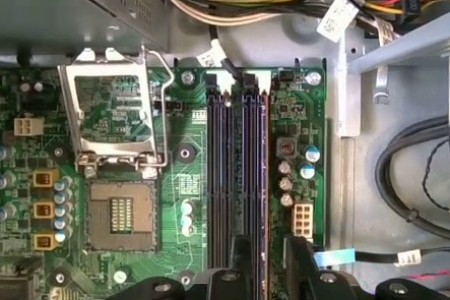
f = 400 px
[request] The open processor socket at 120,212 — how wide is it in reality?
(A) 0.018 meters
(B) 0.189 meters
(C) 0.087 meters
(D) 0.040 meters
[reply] D
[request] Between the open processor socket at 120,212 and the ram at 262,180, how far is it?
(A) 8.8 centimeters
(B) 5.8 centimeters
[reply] A
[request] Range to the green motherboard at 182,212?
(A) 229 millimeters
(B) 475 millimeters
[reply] A
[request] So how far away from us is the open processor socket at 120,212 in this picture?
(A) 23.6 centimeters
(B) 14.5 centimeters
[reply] A
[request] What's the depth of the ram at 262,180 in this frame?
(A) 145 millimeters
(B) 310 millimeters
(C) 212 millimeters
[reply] C
